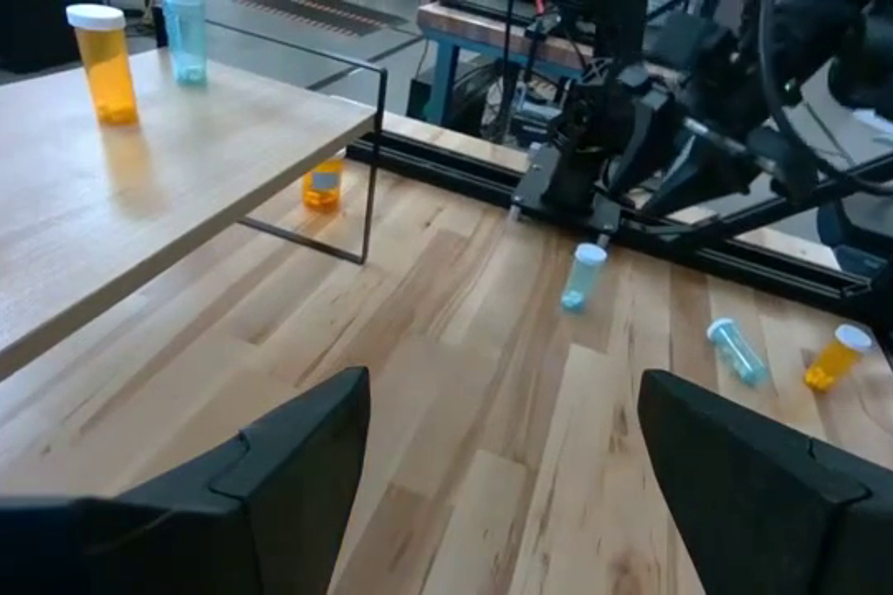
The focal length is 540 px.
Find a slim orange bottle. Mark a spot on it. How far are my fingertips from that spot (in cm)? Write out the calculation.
Where the fingertips would meet: at (516, 395), depth ≈ 11.0 cm
Slim orange bottle: at (850, 344), depth ≈ 44.9 cm
Forward = object depth - fingertip depth = 44.9 - 11.0 = 33.9 cm
Right of the fingertips ≈ 31.5 cm
Down from the fingertips ≈ 1.7 cm
Total distance = √(forward² + right² + down²) = √(33.9² + 31.5² + 1.7²) = 46.3 cm
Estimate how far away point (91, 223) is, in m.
0.246
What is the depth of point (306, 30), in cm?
384.0
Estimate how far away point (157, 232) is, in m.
0.251
